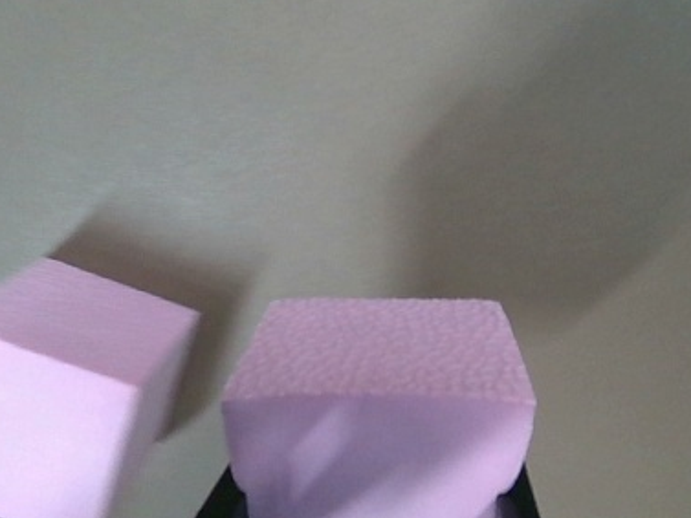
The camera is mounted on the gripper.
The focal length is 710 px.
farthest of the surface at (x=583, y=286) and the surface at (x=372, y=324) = surface at (x=583, y=286)
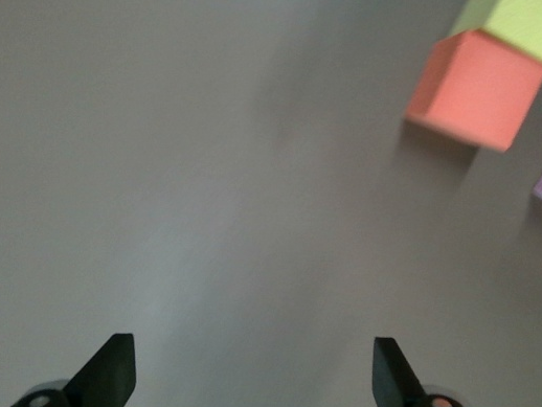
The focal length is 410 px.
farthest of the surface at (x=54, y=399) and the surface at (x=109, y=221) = surface at (x=109, y=221)
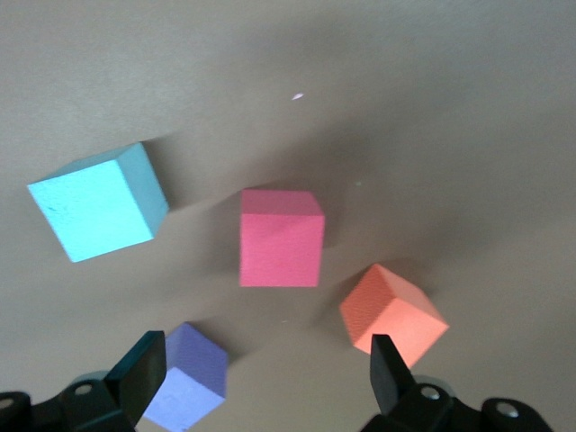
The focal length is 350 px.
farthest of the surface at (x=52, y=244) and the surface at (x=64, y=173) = surface at (x=52, y=244)
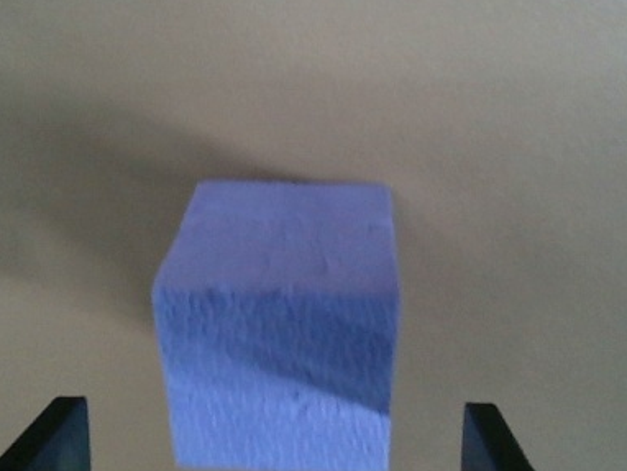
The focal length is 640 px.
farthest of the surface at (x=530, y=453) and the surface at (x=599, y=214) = surface at (x=530, y=453)
